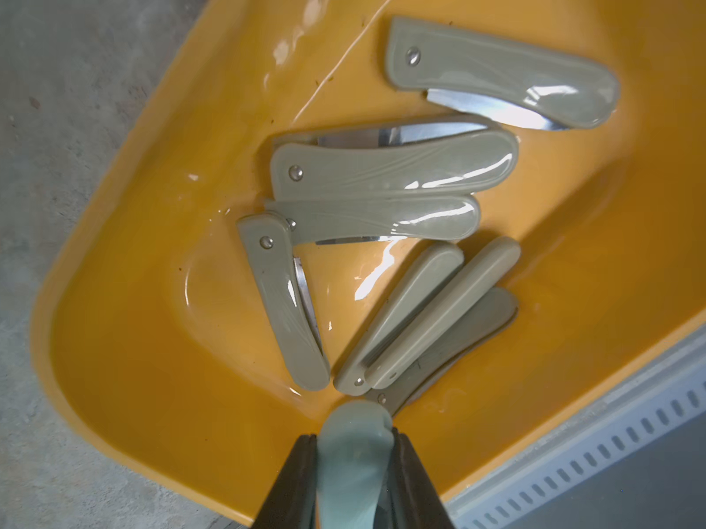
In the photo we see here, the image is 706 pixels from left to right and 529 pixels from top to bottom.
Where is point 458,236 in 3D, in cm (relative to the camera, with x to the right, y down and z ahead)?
(5.0, -1.2, 14.2)

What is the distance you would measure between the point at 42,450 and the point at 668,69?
0.37 metres

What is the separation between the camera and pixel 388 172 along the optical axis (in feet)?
0.42

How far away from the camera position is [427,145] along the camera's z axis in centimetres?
12.5

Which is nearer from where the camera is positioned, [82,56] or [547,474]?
[82,56]

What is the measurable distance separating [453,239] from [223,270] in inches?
4.54

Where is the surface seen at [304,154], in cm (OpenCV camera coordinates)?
(-2.0, -4.2, 12.5)

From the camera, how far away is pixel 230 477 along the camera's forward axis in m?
0.13

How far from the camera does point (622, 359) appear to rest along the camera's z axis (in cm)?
10.9

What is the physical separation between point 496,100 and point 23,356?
267 mm

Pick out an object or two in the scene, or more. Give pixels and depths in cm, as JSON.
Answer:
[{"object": "pale teal fruit knife", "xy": [352, 457], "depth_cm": 8.1}, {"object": "yellow box", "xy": [631, 228], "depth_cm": 12.7}]

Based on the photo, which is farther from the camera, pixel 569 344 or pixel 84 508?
pixel 84 508

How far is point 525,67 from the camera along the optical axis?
0.392 ft

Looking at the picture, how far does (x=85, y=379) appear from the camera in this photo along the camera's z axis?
10.2 centimetres

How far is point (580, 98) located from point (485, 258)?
0.07 meters

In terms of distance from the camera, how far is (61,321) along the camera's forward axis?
9.1cm

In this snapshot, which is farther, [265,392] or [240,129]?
[265,392]

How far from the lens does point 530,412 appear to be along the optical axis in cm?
12.1
